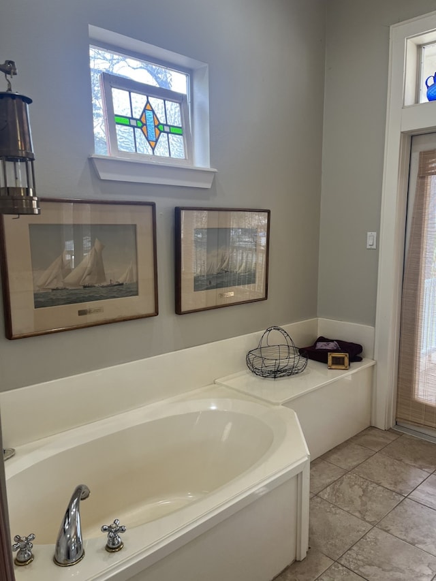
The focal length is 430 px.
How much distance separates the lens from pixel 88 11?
1872 millimetres

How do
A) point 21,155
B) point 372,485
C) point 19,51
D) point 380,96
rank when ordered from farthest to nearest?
1. point 380,96
2. point 372,485
3. point 19,51
4. point 21,155

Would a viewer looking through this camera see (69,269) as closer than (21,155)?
No

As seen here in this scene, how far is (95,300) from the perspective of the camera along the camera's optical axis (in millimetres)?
2021

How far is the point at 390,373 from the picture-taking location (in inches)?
116

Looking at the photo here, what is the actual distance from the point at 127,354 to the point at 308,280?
1567 mm

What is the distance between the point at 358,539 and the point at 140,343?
136 centimetres

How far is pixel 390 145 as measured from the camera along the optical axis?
2779 mm

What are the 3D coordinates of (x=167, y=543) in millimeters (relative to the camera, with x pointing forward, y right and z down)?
(1309, -153, 762)

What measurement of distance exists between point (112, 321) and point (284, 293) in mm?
1346

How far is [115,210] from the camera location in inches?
80.2

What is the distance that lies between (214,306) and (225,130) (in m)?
1.01

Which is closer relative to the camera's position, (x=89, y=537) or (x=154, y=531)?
(x=154, y=531)

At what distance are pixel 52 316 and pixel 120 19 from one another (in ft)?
4.52

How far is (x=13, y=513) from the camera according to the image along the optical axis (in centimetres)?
157

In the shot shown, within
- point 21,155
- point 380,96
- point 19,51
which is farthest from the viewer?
point 380,96

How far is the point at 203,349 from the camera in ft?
8.23

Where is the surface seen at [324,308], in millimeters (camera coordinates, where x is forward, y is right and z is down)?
(3262, 801, 138)

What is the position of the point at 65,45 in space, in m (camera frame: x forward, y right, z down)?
(1.82, -0.64, -1.03)

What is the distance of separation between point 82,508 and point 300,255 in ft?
6.80

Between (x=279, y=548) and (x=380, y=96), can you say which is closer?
(x=279, y=548)

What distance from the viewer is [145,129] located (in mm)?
2219

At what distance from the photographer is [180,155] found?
239 centimetres
